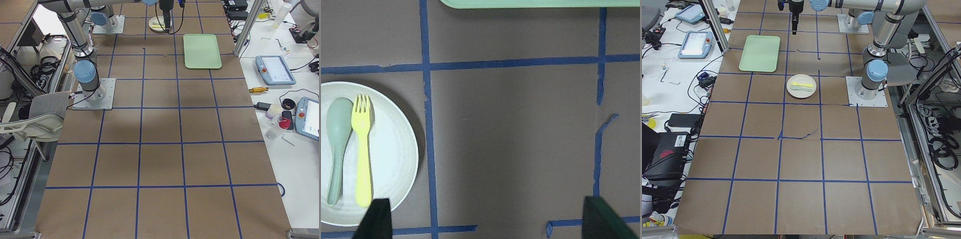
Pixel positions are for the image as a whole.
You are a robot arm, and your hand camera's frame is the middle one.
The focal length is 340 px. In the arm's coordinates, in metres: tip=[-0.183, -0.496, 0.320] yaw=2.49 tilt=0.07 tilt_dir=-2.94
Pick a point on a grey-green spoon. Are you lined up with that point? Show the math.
Grey-green spoon: at (336, 149)
Going straight down, the gripper lands at: (464, 116)
Offset right in the picture ≈ -0.180 m
Offset up in the picture ≈ -0.041 m
Picture right, in the arm's axes = (cos(yaw), sin(yaw)) = (cos(2.49), sin(2.49)) = (-0.795, 0.606)
Picture up, in the arm's axes = (-sin(yaw), cos(yaw)) = (-0.606, -0.795)
Move = offset right * picture right + offset up * picture up = -0.180 * (-0.795, 0.606) + (-0.041) * (-0.606, -0.795) = (0.168, -0.076) m
Goal = tip + move = (-0.183, -0.496) + (0.168, -0.076) = (-0.015, -0.572) m
Length of the move = sqrt(0.168^2 + (-0.076)^2) = 0.184 m
Lined up (within 0.02 m)? 0.184 >= 0.02, so no
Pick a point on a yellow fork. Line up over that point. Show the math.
Yellow fork: at (364, 163)
Going straight down, the gripper lands at: (464, 116)
Offset right in the picture ≈ -0.143 m
Offset up in the picture ≈ -0.063 m
Picture right, in the arm's axes = (cos(yaw), sin(yaw)) = (cos(2.49), sin(2.49)) = (-0.795, 0.606)
Picture up, in the arm's axes = (-sin(yaw), cos(yaw)) = (-0.606, -0.795)
Move = offset right * picture right + offset up * picture up = -0.143 * (-0.795, 0.606) + (-0.063) * (-0.606, -0.795) = (0.152, -0.037) m
Goal = tip + move = (-0.183, -0.496) + (0.152, -0.037) = (-0.031, -0.533) m
Length of the move = sqrt(0.152^2 + (-0.037)^2) = 0.156 m
Already lined up (within 0.02 m)? 0.156 >= 0.02, so no
